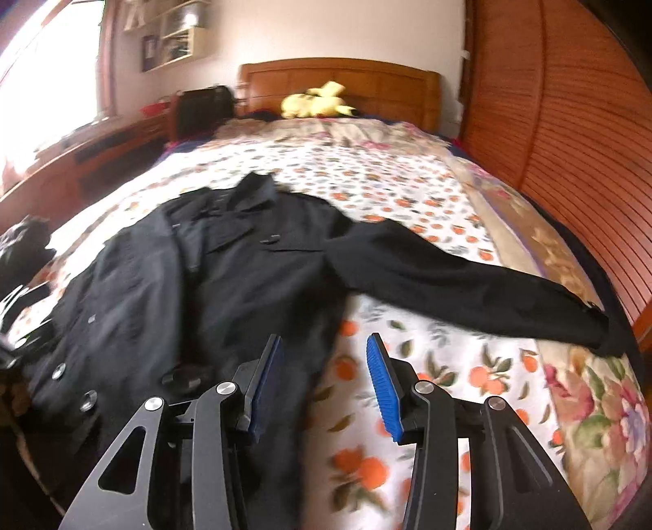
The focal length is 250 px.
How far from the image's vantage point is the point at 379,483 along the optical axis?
0.435 ft

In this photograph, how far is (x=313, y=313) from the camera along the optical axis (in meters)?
0.260

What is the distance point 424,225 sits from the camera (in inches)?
17.10

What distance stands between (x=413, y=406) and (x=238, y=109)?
207.4 centimetres

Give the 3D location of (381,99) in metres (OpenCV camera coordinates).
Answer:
(0.375, -1.218, 1.374)

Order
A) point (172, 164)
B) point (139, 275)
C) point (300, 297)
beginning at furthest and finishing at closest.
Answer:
point (172, 164)
point (139, 275)
point (300, 297)

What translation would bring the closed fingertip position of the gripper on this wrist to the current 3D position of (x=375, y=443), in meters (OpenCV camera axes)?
(0.038, 0.095, 0.034)

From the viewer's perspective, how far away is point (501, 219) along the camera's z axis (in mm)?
413

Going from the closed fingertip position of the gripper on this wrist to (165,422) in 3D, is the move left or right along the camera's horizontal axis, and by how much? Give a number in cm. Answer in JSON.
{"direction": "left", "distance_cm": 5.2}

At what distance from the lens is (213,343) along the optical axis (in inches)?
8.37

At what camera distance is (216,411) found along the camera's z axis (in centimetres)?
6.4

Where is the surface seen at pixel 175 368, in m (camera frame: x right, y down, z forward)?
(-0.118, 0.072, 0.162)

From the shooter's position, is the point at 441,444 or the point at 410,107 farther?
the point at 410,107

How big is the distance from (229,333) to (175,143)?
1349mm

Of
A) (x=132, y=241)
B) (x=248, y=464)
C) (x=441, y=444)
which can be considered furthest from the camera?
(x=132, y=241)

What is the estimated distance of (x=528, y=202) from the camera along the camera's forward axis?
0.471 meters

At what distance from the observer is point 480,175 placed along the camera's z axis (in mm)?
581

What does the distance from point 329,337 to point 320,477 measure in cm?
13.6

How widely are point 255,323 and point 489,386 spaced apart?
242mm

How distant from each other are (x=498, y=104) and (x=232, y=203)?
3.992ft

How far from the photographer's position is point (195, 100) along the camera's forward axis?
3.374 feet

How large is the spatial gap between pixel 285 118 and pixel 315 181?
111.8cm

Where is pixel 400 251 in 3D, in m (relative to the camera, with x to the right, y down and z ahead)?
(0.091, -0.032, 0.300)

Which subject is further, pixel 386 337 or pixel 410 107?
pixel 410 107

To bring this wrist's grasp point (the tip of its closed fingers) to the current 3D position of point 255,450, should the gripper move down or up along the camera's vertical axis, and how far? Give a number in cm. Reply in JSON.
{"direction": "down", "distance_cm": 7.9}

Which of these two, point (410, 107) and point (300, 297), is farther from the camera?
point (410, 107)

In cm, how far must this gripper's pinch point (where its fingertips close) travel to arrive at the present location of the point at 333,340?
12.0
